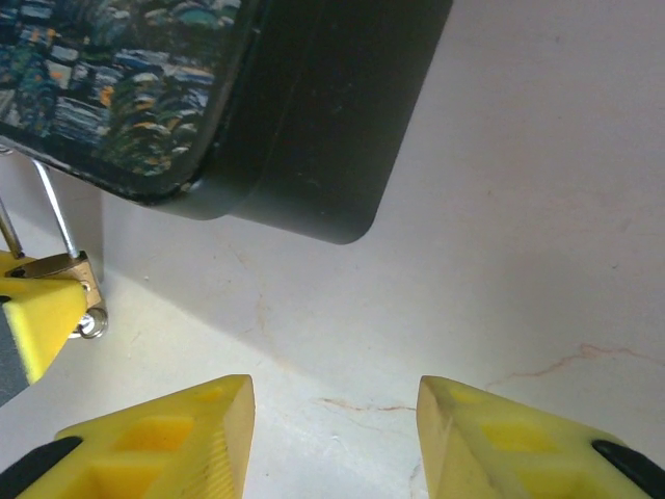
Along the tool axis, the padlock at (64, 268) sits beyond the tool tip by 3.4 in.
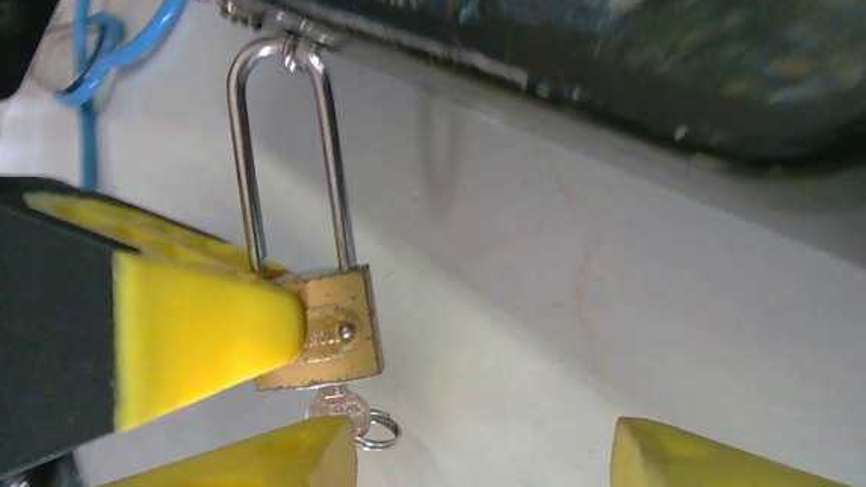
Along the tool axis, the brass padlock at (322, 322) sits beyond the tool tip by 1.7 in.
